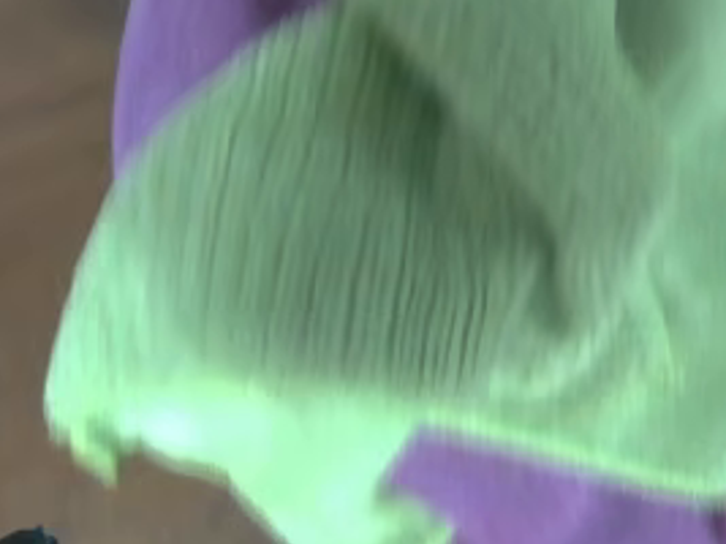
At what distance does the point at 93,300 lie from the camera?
7.61 inches

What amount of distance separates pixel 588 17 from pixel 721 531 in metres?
0.16

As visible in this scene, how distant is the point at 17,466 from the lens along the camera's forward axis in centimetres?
29.9

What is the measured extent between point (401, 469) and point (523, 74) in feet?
0.36

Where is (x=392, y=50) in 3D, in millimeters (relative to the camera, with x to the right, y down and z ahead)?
(7, -45, 182)

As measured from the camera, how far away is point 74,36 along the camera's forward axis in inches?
12.77

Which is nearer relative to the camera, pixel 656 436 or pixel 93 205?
pixel 656 436

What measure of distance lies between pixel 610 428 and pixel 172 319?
11.6cm

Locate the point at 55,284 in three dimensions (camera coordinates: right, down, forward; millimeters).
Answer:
(-100, 4, 309)

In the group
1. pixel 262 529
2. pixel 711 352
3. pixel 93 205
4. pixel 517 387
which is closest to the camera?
pixel 517 387

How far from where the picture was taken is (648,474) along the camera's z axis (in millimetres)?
228

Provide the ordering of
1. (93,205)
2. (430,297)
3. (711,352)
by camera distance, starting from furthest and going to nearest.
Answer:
(93,205)
(711,352)
(430,297)

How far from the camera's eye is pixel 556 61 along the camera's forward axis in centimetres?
17.3

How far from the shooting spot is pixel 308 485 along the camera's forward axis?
24.2 centimetres

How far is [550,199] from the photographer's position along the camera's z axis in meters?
0.17

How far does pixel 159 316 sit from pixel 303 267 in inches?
1.24

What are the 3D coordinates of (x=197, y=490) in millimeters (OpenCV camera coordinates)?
(-52, 70, 292)

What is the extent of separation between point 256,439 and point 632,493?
0.10 meters

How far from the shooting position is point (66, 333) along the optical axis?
0.20 m

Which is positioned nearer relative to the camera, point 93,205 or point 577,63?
point 577,63

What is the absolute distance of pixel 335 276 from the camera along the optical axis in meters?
0.17

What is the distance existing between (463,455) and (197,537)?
110 mm

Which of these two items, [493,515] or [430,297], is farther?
[493,515]
